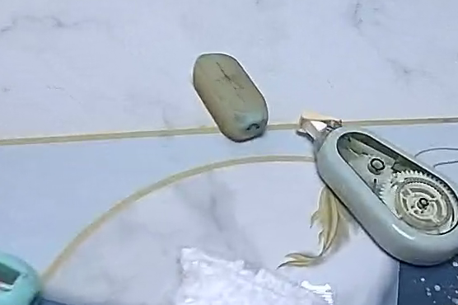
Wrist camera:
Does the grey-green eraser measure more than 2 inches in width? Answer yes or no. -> no
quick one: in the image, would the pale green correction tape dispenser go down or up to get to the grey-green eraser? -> up
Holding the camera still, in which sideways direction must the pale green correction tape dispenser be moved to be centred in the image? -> left
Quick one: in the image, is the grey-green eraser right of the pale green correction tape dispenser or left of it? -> left
